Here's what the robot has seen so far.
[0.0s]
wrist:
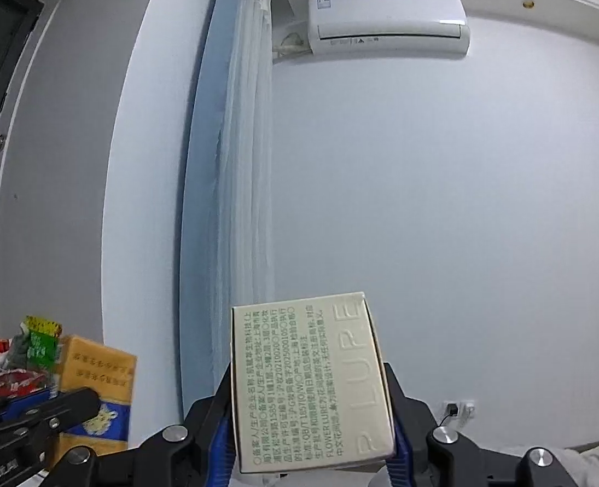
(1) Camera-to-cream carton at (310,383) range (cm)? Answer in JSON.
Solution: {"result_cm": 7.8}
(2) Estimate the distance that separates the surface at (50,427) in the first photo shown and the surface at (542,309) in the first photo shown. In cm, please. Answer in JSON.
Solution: {"result_cm": 168.5}
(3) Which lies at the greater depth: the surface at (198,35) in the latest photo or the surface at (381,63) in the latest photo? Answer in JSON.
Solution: {"result": "surface at (381,63) in the latest photo"}
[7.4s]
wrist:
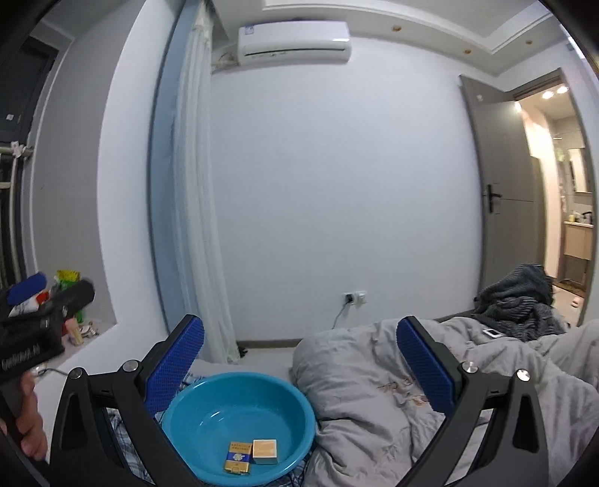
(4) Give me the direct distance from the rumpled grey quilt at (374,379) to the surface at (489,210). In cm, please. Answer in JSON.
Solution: {"result_cm": 168.8}
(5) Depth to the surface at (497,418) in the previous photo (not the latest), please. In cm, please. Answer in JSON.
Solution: {"result_cm": 122.4}
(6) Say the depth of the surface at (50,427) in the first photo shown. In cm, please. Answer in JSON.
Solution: {"result_cm": 10.8}
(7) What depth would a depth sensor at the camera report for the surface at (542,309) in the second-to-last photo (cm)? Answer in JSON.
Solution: {"result_cm": 123.1}
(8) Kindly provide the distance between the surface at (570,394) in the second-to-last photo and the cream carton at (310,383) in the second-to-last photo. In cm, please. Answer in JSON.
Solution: {"result_cm": 183.2}
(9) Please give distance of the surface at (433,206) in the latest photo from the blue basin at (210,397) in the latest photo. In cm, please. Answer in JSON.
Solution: {"result_cm": 171.1}
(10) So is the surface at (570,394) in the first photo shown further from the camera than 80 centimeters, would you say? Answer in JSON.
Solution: {"result": true}
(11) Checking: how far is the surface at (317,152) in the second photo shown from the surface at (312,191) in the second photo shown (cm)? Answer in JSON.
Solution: {"result_cm": 26.8}
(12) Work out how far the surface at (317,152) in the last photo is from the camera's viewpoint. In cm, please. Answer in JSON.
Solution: {"result_cm": 140.8}
